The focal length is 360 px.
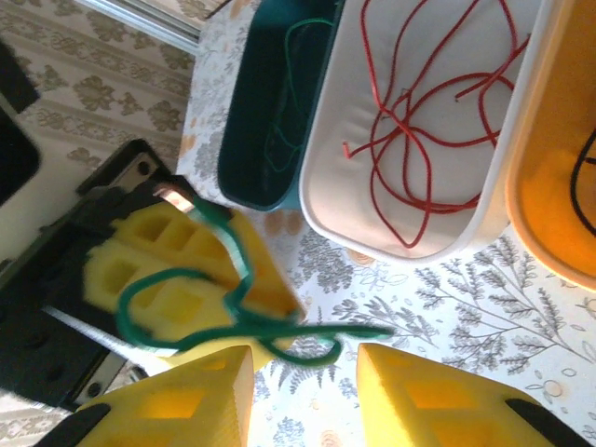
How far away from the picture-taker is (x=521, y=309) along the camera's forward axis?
0.755 feet

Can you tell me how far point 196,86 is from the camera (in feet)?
2.32

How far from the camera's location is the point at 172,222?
120 mm

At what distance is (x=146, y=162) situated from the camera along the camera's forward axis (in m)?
0.16

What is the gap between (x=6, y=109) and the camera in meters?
0.11

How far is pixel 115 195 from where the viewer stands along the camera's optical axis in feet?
0.42

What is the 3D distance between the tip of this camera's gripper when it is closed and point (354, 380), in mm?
256

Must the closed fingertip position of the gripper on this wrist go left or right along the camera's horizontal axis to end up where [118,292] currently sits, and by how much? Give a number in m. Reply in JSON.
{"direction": "left", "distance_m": 0.054}

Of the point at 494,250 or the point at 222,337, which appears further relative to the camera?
the point at 494,250

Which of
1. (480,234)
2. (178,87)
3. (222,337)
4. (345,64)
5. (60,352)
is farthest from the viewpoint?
(178,87)

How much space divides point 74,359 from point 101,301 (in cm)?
4.2

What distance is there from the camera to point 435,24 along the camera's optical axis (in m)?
0.30

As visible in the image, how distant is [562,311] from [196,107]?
2.149ft

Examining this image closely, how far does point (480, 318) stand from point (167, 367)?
0.22 m

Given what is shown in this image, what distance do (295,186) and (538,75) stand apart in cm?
19.1

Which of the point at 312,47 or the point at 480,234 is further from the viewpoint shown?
the point at 312,47

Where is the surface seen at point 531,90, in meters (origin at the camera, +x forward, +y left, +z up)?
(0.181, -0.116, 0.067)

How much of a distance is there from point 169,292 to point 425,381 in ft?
0.23

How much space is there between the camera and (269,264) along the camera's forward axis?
10.7 centimetres

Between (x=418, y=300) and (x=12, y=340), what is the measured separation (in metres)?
0.25

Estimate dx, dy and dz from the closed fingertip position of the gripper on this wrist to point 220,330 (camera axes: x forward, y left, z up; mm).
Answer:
(0, 22, 8)

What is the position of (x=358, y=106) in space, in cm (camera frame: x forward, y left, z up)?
(32.5, -5.1, 10.4)

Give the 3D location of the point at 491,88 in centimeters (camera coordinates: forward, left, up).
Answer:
(26.0, -13.8, 9.7)

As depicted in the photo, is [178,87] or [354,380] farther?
[178,87]

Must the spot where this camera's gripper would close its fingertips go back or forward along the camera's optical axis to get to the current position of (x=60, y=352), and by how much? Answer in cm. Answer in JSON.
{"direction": "forward", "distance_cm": 3.1}

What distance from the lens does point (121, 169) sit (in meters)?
0.15

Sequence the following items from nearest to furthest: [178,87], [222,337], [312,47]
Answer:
[222,337], [312,47], [178,87]
